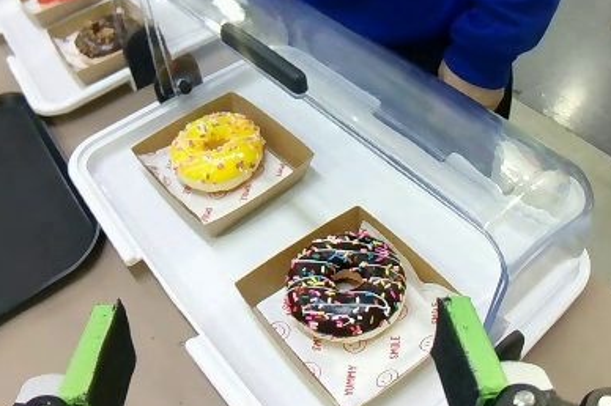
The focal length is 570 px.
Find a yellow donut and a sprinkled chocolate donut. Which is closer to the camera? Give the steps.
Yellow donut: pixel (218, 148), depth ≈ 55.3 cm
Sprinkled chocolate donut: pixel (366, 309), depth ≈ 41.1 cm
Depths: 41.1 < 55.3
Closer to the camera: sprinkled chocolate donut
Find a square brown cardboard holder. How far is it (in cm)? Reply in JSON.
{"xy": [284, 145], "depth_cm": 56.5}
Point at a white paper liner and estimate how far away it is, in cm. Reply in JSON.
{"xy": [355, 372], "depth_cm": 40.4}
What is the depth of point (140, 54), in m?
0.672
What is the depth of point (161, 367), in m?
0.422
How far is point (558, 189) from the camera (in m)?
0.321
